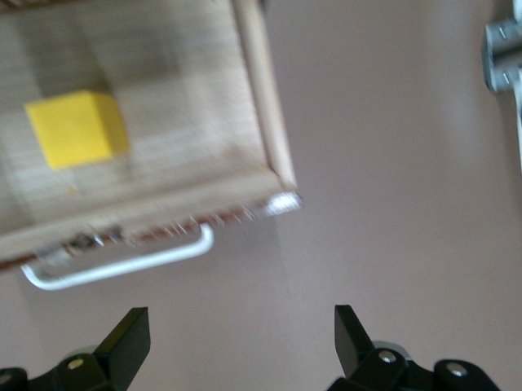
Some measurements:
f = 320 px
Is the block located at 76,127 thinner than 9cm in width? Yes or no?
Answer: yes
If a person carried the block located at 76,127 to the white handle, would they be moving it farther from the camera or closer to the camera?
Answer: farther
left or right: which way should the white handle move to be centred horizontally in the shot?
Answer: right
